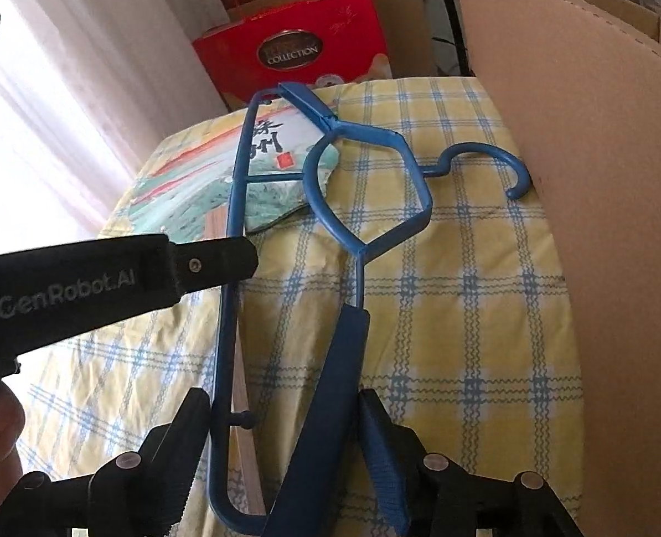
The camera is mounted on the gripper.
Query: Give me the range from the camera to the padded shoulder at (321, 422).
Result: 10.4 cm
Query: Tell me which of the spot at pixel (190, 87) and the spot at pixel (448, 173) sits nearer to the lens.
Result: The spot at pixel (448, 173)
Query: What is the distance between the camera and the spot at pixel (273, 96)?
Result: 30.7 cm
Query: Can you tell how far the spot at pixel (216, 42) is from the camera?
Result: 49.6 cm
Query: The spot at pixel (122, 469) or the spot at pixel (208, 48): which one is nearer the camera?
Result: The spot at pixel (122, 469)
